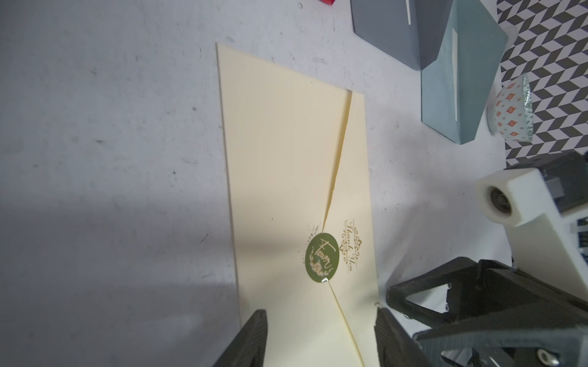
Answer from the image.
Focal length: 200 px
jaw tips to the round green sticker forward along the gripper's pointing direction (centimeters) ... 4.4
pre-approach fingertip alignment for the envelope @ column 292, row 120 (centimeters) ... left: 1.2, up: 7.0
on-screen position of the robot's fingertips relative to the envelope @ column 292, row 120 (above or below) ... below
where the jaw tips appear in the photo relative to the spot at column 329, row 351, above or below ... above
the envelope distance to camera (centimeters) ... 12.9
